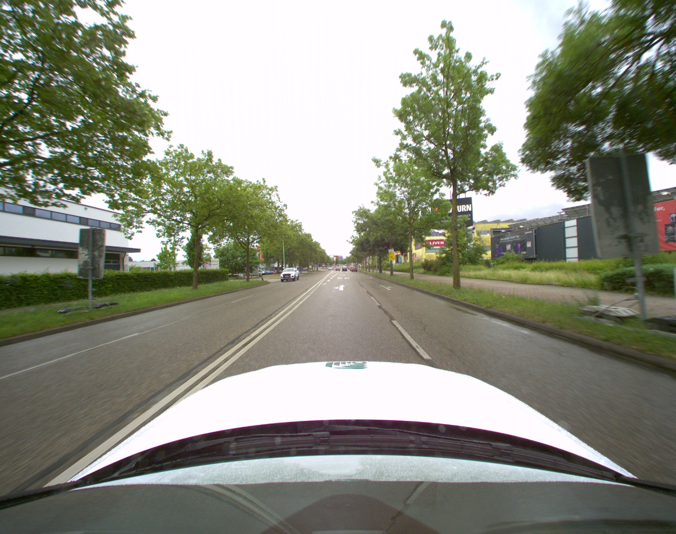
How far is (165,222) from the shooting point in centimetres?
1669

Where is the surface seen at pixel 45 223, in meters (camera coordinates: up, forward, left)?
(4.22, 25.55, 30.04)

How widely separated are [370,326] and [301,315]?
2704mm

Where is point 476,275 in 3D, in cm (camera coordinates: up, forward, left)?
(-93, 2246, -1189)

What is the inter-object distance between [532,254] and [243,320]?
3207 centimetres

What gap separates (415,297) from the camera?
484 inches

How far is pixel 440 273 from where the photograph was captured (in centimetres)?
3028

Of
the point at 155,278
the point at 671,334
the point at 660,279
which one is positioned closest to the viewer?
the point at 671,334

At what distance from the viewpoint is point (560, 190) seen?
21.1 feet

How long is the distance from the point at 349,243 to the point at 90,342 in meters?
63.4

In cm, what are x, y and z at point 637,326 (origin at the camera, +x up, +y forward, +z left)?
(-113, 475, -554)

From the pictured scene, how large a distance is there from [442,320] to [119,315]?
475 inches

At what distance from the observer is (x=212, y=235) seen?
26654 mm

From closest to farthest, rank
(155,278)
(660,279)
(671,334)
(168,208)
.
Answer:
(671,334) < (660,279) < (168,208) < (155,278)

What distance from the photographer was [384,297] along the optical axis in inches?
497

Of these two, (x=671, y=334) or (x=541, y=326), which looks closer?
(x=671, y=334)

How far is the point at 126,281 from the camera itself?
1788 cm

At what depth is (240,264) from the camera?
42244 millimetres

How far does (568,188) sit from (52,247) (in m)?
40.7

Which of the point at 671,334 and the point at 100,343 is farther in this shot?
the point at 100,343

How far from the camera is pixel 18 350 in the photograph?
19.2 ft

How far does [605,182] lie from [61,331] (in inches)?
585
